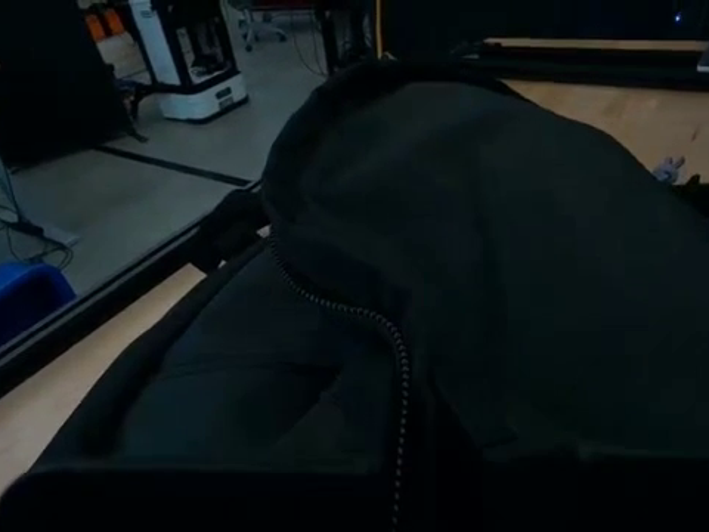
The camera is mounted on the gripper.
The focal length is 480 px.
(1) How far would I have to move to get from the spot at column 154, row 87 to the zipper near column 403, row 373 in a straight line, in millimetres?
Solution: 4030mm
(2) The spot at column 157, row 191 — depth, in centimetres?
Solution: 276.6cm
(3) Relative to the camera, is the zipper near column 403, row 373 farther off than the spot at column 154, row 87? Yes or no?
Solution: No
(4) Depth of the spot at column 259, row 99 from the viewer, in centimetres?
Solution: 386.9cm
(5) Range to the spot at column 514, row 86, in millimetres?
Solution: 607mm
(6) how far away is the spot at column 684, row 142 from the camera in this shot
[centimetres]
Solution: 44.6cm
